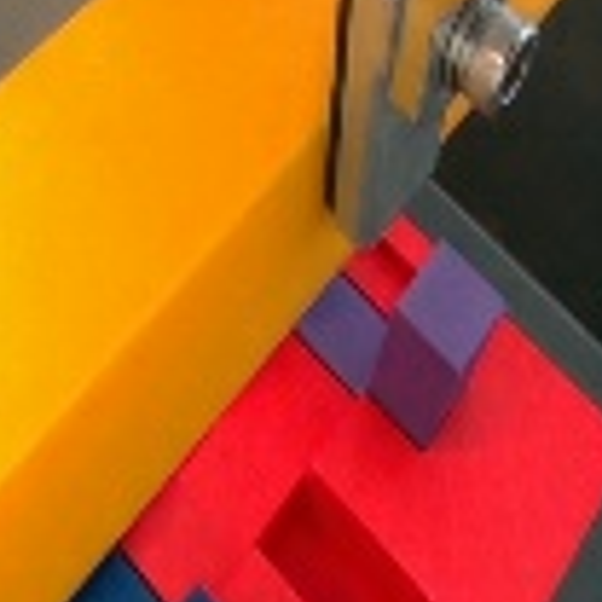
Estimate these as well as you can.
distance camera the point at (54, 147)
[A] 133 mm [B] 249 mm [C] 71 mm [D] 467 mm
A
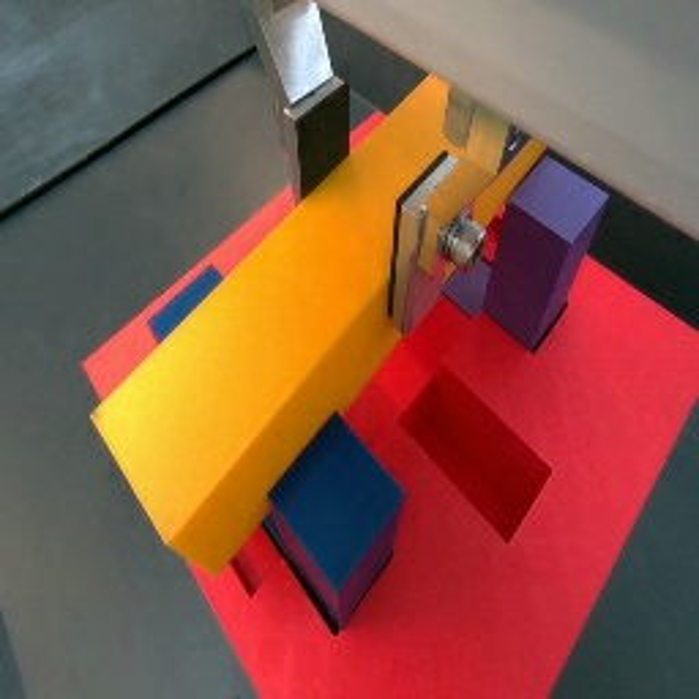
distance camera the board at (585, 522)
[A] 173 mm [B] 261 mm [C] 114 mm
A
